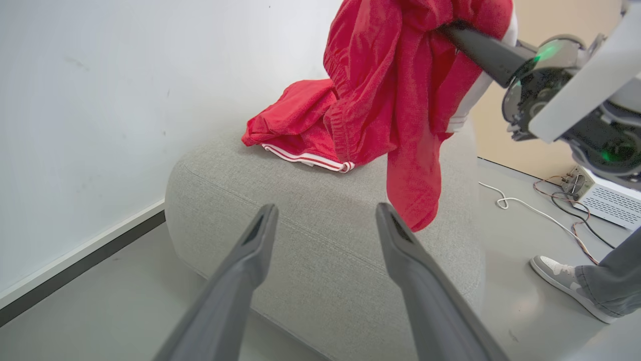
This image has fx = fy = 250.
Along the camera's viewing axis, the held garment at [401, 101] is 21.6 cm out.
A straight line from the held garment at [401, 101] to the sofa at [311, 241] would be 21.1 cm long.
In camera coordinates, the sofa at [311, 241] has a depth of 33.9 cm.
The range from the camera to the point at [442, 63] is 20.2 cm.
